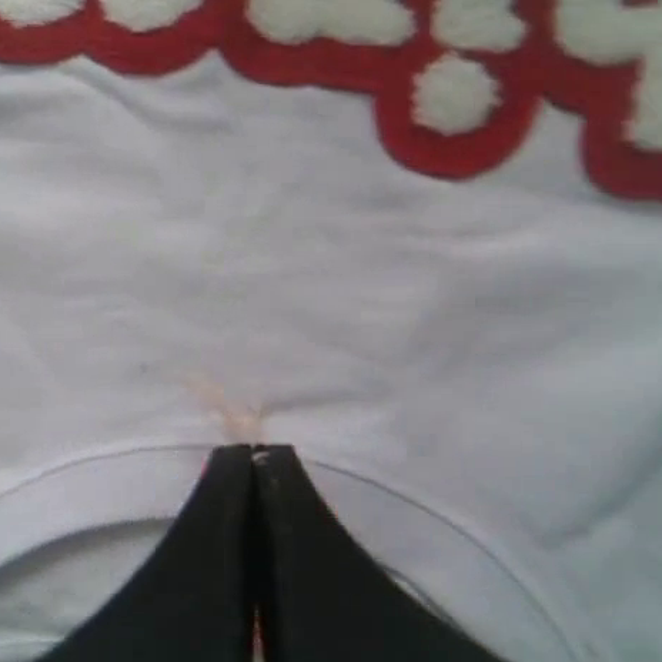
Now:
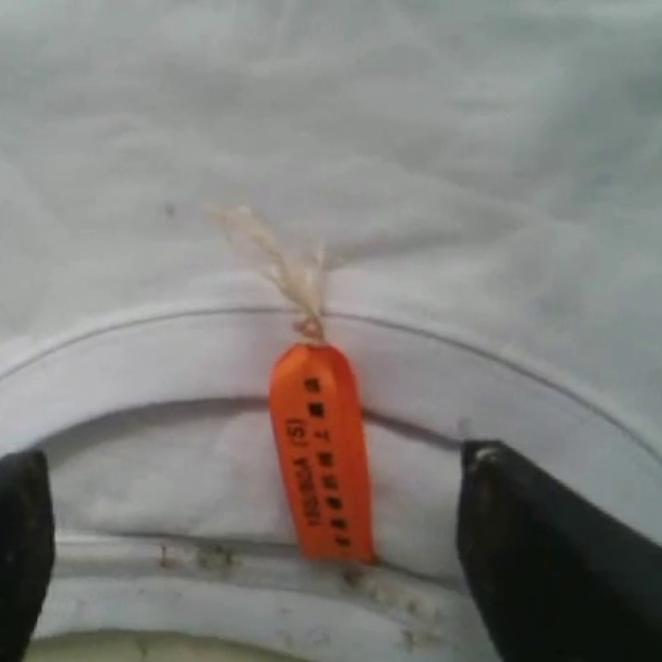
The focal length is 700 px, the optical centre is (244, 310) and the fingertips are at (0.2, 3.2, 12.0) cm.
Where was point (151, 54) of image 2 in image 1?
[141, 252]
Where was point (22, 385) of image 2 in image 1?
[7, 508]
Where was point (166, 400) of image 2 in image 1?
[127, 519]
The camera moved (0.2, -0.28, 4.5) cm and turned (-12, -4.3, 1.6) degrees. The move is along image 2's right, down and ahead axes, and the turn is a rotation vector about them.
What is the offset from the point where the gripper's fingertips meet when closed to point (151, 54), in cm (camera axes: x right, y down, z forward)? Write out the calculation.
Same point in image 1: (141, 252)
Lens distortion: small
Corrected for the turn = (141, 252) rotated by (12, 4.3, -1.6) degrees = (188, 103)
Disparity in y = 103 - 54 = 49 px
Pixels from centre = 103 - 310 = -207 px
Depth = (focal length * move down - pixels from centre * move ahead) / disparity = (700 * (-0.28) - (-207) * 4.5) / 49 = (-196 - (-931.5)) / 49 = 735.5 / 49 = 15.0 cm
Right of the camera = (x - centre x) * depth / focal length = (151 - 244) * 15.0 / 700 = -2.0 cm
Down from the camera = (y - centre y) * depth / focal length = (54 - 310) * 15.0 / 700 = -5.5 cm
From the fingertips = (right, down, depth) - fingertips = (-2.0, -5.5, 15.0) - (0.2, 3.2, 12.0) = (-2.2, -8.7, 3.0) cm
Would the fingertips close on that exact spot? no
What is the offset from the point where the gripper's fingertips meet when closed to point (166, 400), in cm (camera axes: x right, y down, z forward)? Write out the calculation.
Same point in image 1: (127, 519)
Lens distortion: small
Corrected for the turn = (127, 519) rotated by (12, 4.3, -1.6) degrees = (188, 368)
Disparity in y = 368 - 400 = -32 px
Pixels from centre = 368 - 310 = 58 px
Depth = (focal length * move down - pixels from centre * move ahead) / disparity = (700 * (-0.28) - 58 * 4.5) / (-32) = (-196 - 261) / (-32) = -457 / (-32) = 14.3 cm
Right of the camera = (x - centre x) * depth / focal length = (166 - 244) * 14.3 / 700 = -1.6 cm
Down from the camera = (y - centre y) * depth / focal length = (400 - 310) * 14.3 / 700 = 1.8 cm
From the fingertips = (right, down, depth) - fingertips = (-1.6, 1.8, 14.3) - (0.2, 3.2, 12.0) = (-1.8, -1.4, 2.3) cm
Would the fingertips close on that exact spot? no
